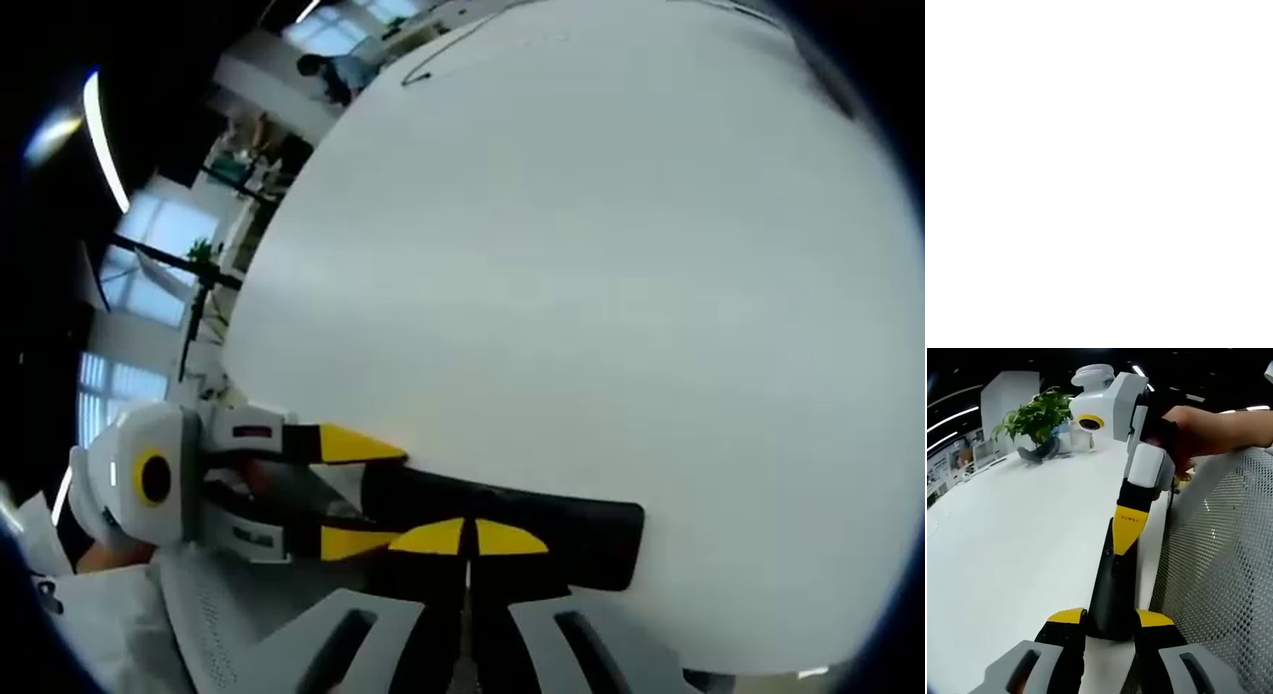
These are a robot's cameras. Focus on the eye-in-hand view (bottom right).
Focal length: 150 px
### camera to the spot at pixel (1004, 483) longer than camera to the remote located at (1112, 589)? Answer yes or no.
yes

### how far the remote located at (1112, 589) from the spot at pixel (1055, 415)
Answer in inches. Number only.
26

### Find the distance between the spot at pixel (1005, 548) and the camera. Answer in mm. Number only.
189

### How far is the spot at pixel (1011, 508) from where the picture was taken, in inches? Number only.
11

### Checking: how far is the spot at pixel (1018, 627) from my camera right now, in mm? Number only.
104

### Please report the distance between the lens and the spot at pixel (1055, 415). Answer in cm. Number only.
50

